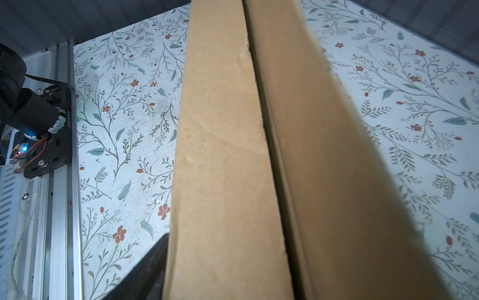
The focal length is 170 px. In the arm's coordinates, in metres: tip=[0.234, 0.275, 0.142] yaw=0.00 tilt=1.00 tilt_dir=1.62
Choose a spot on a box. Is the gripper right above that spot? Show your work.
Box: pixel (232, 168)
Going straight down, the gripper lands at: (236, 247)
Error right in the picture ≈ 0.004 m
Error up in the picture ≈ 0.027 m
Picture right, in the arm's axes = (cos(yaw), sin(yaw)) = (cos(0.00), sin(0.00)) = (1.000, 0.000)
Picture up, in the arm's axes = (-sin(yaw), cos(yaw)) = (0.000, 1.000)
Move = error right · picture right + error up · picture up = 0.004 · (1.000, 0.000) + 0.027 · (0.000, 1.000) = (0.004, 0.027) m
Target = tip + move = (0.234, 0.275) + (0.004, 0.027) = (0.238, 0.302) m
Distance to move = √(0.004² + 0.027²) = 0.027 m
Lined up (within 0.02 m)? 0.027 ≥ 0.02, so no
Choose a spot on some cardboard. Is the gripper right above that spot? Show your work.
Cardboard: pixel (217, 165)
Going straight down, the gripper lands at: (236, 247)
Error right in the picture ≈ -0.002 m
Error up in the picture ≈ 0.028 m
Picture right, in the arm's axes = (cos(yaw), sin(yaw)) = (cos(0.00), sin(0.00)) = (1.000, 0.000)
Picture up, in the arm's axes = (-sin(yaw), cos(yaw)) = (0.000, 1.000)
Move = error right · picture right + error up · picture up = -0.002 · (1.000, 0.000) + 0.028 · (0.000, 1.000) = (-0.002, 0.028) m
Target = tip + move = (0.234, 0.275) + (-0.002, 0.028) = (0.232, 0.303) m
Distance to move = √((-0.002)² + 0.028²) = 0.028 m
Lined up (within 0.02 m)? 0.028 ≥ 0.02, so no
